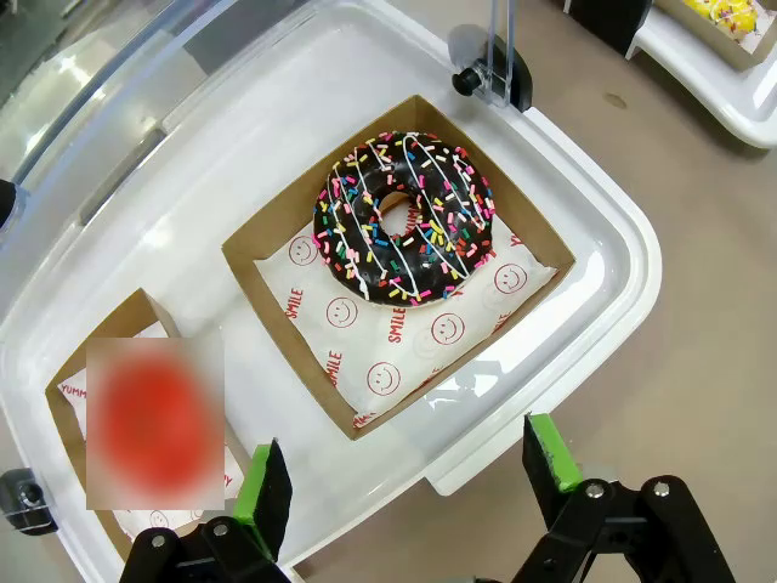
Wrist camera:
Quick check: is the sprinkled donut seen at (414,267) too wide for fingers that open to 180 millimeters?
A: No
B: Yes
Answer: A: No
With the white display tray seen at (295,96) as the goal, is the required motion of the sprinkled donut seen at (414,267) to the left or to the right in the image?
A: left
B: right
Answer: A: left
On screen, must the white display tray seen at (295,96) move down or up to reach the sprinkled donut seen at (414,267)?
A: up
B: down
Answer: B: down
